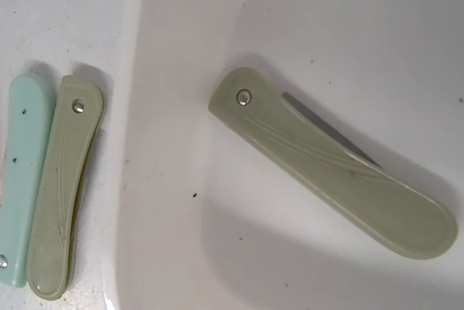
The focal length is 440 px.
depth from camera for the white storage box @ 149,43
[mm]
134 millimetres or so.
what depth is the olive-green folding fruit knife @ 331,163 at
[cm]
Around 16.9 centimetres.
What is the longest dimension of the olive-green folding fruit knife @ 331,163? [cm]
It measures roughly 10.4 centimetres.
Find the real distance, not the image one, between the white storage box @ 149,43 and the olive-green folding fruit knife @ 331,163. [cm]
Roughly 8.3 centimetres in a straight line.
